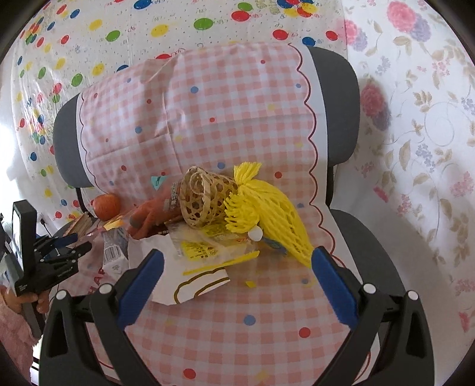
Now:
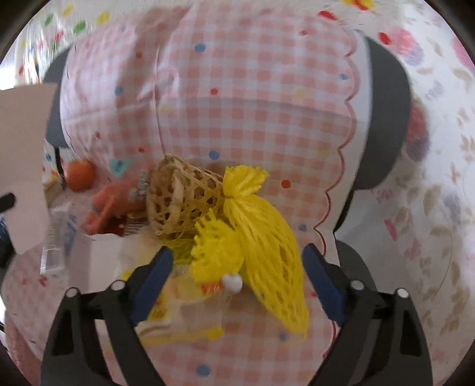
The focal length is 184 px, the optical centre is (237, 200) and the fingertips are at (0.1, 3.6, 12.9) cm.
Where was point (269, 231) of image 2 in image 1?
[271, 195]
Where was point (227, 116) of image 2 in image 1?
[225, 135]
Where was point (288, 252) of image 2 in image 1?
[286, 204]
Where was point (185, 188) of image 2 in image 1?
[210, 184]
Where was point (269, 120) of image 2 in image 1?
[254, 131]
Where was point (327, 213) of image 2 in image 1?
[316, 189]
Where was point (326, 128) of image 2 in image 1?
[296, 126]
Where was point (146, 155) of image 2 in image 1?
[167, 177]
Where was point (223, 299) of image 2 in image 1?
[252, 262]
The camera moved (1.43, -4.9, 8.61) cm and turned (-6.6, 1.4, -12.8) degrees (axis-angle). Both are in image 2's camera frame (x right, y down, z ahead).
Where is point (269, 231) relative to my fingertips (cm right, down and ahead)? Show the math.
Match in image 1: (271, 195)
Lens distortion: small
Corrected for the turn = (271, 195) rotated by (6.6, -1.4, 12.8) degrees = (269, 181)
Shift in y = 181 − 231 = -50 px
Pixels from centre = 181 − 200 = -19 px
Depth = (focal length × move down − pixels from centre × move ahead) / shift = (184 × (-4.9) − (-19) × 8.61) / (-50) = (-901.6 − (-163.59)) / (-50) = -738.01 / (-50) = 14.8 cm
Right of the camera = (x − centre x) × depth / focal length = (269 − 237) × 14.8 / 184 = 2.6 cm
Down from the camera = (y − centre y) × depth / focal length = (231 − 200) × 14.8 / 184 = 2.5 cm
From the fingertips = (right, down, depth) − fingertips = (2.6, 2.5, 14.8) − (0.1, 3.6, 12.9) = (2.5, -1.1, 1.9) cm
Between the fingers? no
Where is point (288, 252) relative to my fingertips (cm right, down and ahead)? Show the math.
Match in image 1: (286, 204)
Lens distortion: small
Corrected for the turn = (286, 204) rotated by (6.6, -1.4, 12.8) degrees = (282, 193)
Shift in y = 193 − 252 = -59 px
Pixels from centre = 193 − 200 = -7 px
Depth = (focal length × move down − pixels from centre × move ahead) / shift = (184 × (-4.9) − (-7) × 8.61) / (-59) = (-901.6 − (-60.27)) / (-59) = -841.33 / (-59) = 14.3 cm
Right of the camera ≈ 4.2 cm
Down from the camera ≈ 4.3 cm
From the fingertips = (right, down, depth) − fingertips = (4.2, 4.3, 14.3) − (0.1, 3.6, 12.9) = (4.1, 0.7, 1.4) cm
Between the fingers? maybe
